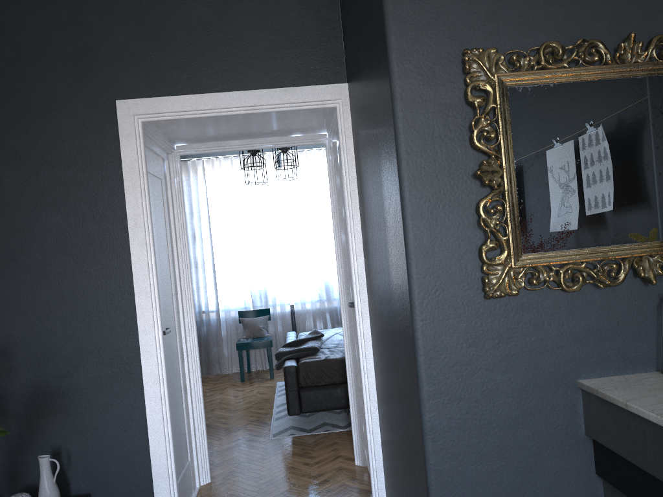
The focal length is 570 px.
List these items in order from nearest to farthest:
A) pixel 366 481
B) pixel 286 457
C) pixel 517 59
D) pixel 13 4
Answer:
pixel 517 59 < pixel 13 4 < pixel 366 481 < pixel 286 457

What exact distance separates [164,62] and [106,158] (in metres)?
0.56

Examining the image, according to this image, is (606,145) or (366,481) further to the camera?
(366,481)

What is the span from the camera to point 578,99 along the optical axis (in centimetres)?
179

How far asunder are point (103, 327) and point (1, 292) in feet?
1.68

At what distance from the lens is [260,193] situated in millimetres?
7386

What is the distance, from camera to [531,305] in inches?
70.9

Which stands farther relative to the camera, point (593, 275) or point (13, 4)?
point (13, 4)

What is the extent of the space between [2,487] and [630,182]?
3.05m

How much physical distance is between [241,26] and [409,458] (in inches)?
85.3

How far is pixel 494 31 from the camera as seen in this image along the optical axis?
179cm

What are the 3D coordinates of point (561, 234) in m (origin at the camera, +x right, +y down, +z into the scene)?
(0.72, -0.07, 1.78)

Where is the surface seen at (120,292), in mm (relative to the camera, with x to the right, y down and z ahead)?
(-1043, 174, 2832)

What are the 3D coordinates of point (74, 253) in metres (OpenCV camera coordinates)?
(-1.26, -0.02, 2.82)

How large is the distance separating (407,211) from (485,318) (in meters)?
0.41

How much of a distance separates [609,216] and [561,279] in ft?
0.84

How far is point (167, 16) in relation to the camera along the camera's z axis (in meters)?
2.84

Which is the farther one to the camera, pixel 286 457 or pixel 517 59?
pixel 286 457

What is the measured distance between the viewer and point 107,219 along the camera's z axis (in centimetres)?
283

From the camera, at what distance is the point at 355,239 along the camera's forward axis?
2.87 m

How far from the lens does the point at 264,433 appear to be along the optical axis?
15.6 feet

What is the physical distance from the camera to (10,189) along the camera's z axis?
9.17ft

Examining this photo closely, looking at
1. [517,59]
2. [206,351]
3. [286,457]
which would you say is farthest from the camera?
[206,351]
